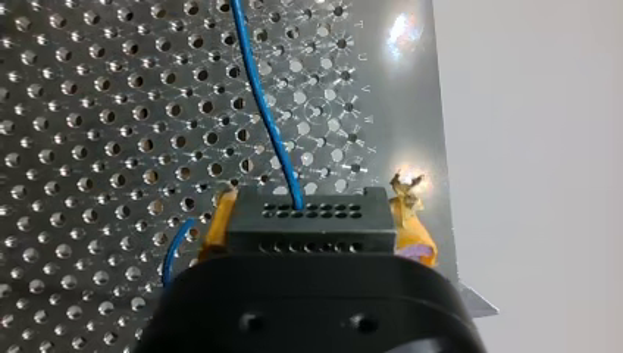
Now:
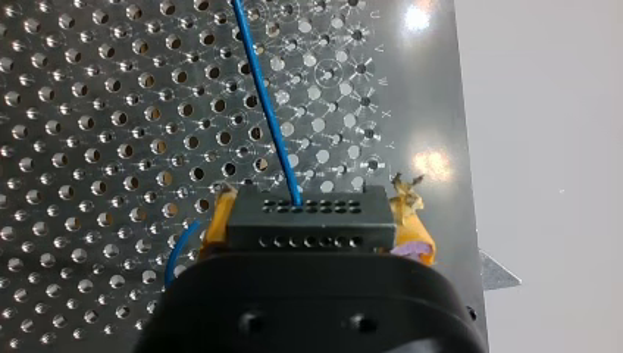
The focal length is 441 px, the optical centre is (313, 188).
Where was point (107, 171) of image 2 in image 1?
[95, 168]
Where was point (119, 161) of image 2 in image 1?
[106, 158]
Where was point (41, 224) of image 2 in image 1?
[26, 219]
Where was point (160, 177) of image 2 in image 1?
[147, 175]
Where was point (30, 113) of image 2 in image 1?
[18, 109]
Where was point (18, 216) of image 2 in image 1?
[3, 211]
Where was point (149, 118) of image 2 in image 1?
[137, 117]
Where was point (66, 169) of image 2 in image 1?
[53, 166]
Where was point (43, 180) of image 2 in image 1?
[29, 175]
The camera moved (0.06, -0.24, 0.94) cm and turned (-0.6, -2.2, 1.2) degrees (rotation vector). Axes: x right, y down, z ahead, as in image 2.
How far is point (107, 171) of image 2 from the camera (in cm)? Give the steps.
Match in image 1: (95, 168)
Lens distortion: small
Corrected for the turn = (95, 168) rotated by (0.6, 2.2, -1.2) degrees = (115, 168)
Shift in x = 115 - 107 = 8 px, too small to triangulate
Depth ≈ 28.4 cm
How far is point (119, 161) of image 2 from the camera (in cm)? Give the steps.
Match in image 1: (106, 158)
Lens distortion: small
Corrected for the turn = (106, 158) rotated by (0.6, 2.2, -1.2) degrees = (126, 158)
Shift in x = 126 - 119 = 7 px, too small to triangulate
Depth ≈ 28.4 cm
